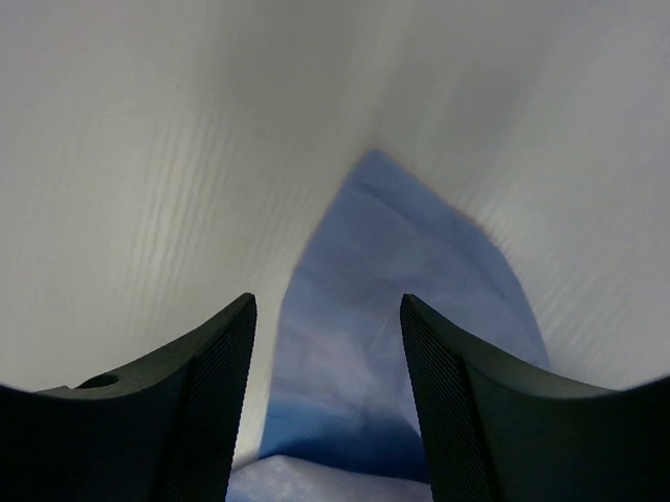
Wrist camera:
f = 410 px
I need to move sideways to line up with the cloth near (387, 241), and the move is 25 mm right.
For the fingertips to be even with the cloth near (387, 241), the arm must advance 32 mm.
